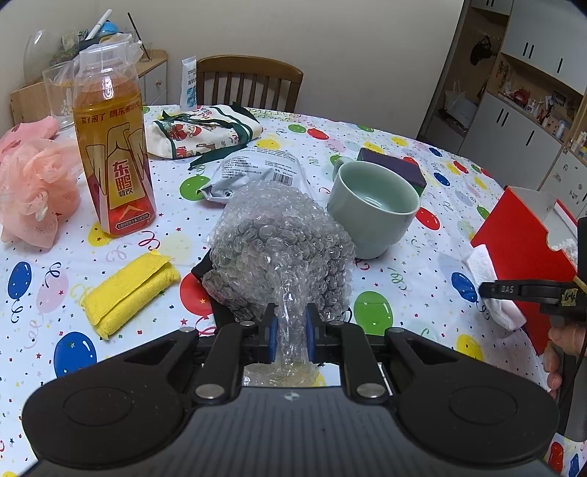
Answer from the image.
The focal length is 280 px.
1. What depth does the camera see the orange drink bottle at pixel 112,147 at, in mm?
174 mm
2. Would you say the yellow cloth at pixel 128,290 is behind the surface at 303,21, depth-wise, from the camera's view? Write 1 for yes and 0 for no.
0
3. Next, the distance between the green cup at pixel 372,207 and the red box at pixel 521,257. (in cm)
22.7 cm
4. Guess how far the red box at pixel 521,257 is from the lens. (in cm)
25.2 cm
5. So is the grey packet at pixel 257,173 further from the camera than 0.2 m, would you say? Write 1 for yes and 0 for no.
1
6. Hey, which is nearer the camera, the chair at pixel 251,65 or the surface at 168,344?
the surface at 168,344
